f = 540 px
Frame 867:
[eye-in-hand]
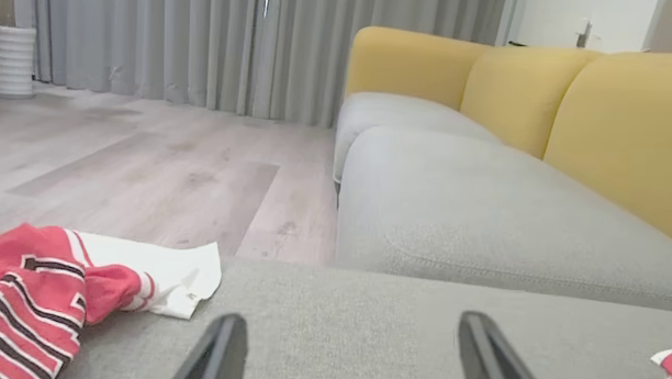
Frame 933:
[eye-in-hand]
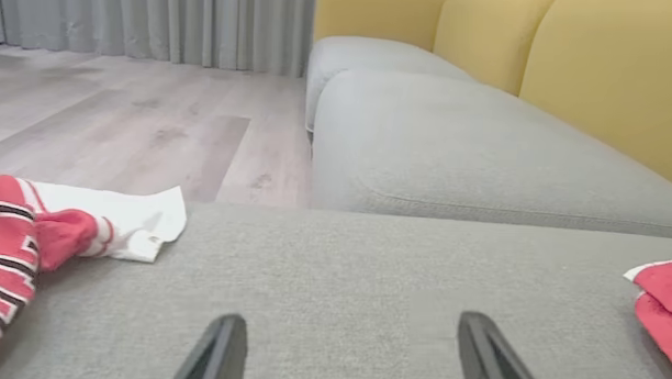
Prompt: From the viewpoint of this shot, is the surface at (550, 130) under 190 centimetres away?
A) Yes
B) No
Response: A) Yes

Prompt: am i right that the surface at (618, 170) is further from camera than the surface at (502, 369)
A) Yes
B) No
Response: A) Yes

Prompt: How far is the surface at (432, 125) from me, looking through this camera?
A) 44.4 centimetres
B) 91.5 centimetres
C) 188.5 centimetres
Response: B) 91.5 centimetres

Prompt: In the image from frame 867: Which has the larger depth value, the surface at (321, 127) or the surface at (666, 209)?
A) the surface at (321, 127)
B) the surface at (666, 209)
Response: A) the surface at (321, 127)

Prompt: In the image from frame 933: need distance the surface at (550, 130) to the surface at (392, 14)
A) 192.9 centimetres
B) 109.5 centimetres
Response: A) 192.9 centimetres

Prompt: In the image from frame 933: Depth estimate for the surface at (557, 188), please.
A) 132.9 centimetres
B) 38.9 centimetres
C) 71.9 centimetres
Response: C) 71.9 centimetres

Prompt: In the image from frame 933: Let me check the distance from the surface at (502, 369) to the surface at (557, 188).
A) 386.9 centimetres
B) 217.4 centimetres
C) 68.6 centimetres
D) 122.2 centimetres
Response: C) 68.6 centimetres

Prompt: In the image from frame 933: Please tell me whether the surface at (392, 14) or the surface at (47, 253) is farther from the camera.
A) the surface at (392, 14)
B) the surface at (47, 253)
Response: A) the surface at (392, 14)

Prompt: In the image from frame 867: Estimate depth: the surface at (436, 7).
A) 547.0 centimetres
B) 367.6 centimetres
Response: B) 367.6 centimetres

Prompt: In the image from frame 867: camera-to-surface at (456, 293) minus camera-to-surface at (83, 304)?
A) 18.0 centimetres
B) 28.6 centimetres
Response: A) 18.0 centimetres

